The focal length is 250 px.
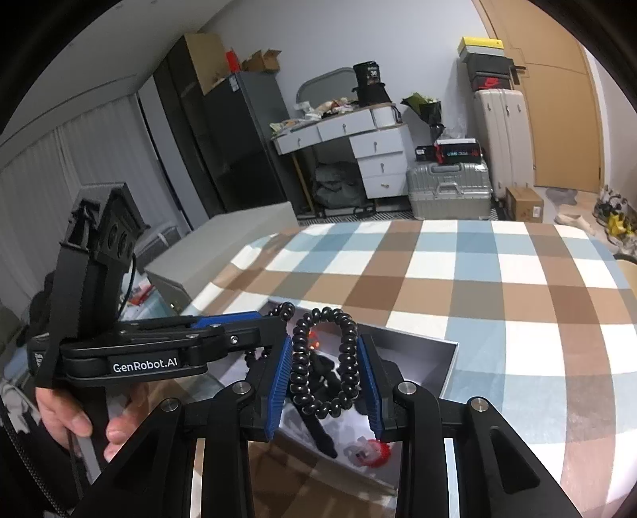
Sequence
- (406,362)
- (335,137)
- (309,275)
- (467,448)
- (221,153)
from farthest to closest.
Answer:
(221,153) > (335,137) > (309,275) > (406,362) > (467,448)

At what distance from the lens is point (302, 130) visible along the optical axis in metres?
1.501

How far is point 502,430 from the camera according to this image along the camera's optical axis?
49mm

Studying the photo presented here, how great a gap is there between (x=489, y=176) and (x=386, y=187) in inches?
27.48

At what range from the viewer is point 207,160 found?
2.102 m

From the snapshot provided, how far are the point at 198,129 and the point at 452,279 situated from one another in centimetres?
260.8

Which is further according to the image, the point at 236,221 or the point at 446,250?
the point at 236,221

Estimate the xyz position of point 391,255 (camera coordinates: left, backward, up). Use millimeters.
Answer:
(-97, -353, 31)

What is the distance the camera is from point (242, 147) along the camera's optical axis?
5.826ft

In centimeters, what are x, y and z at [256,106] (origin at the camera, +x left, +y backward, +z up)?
(54.4, -155.2, 134.7)

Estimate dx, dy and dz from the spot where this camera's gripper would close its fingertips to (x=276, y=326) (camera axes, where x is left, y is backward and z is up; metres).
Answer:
(0.033, -0.027, 0.004)

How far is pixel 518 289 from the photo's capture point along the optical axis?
217 millimetres

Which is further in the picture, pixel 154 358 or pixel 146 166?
pixel 146 166

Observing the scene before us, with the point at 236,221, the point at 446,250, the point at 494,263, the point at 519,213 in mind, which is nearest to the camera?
the point at 494,263

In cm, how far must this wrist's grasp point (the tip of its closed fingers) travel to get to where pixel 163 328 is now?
12.9

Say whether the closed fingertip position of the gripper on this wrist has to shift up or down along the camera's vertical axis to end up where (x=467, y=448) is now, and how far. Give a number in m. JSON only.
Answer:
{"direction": "down", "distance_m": 0.016}

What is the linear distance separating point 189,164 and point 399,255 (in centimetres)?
278.7

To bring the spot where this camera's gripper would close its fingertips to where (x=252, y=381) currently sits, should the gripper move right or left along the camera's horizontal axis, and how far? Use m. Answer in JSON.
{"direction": "left", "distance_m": 0.029}

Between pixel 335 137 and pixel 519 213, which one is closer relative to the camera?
pixel 519 213

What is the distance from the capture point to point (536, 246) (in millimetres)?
256

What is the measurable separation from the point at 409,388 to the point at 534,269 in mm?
283

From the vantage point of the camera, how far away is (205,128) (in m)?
1.856

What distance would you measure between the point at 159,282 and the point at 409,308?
62.2cm

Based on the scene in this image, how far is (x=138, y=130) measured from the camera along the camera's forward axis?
6.798 ft

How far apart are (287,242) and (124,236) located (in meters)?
0.384

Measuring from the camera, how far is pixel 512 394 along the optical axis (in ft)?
0.445

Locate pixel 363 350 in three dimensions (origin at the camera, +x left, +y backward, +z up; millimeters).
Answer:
(-17, -105, -32)
